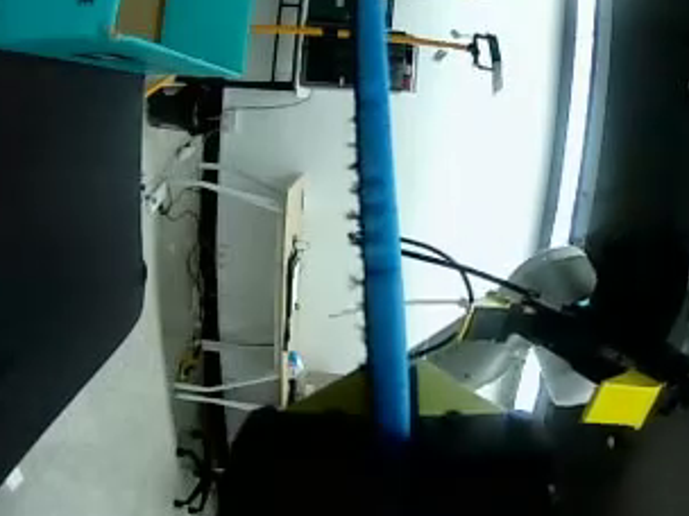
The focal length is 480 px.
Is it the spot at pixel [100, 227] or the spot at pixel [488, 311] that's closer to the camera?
spot at pixel [488, 311]
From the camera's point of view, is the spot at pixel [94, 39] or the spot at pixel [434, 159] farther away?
spot at pixel [434, 159]
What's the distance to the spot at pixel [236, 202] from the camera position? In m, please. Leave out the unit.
3.37
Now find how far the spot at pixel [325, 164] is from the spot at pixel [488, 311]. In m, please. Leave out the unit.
2.97
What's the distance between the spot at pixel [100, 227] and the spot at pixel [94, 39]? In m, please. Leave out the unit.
0.36
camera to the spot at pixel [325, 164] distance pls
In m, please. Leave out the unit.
3.17
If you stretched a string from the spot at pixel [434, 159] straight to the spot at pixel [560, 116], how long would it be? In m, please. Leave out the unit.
1.00
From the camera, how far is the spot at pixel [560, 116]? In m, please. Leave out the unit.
3.06
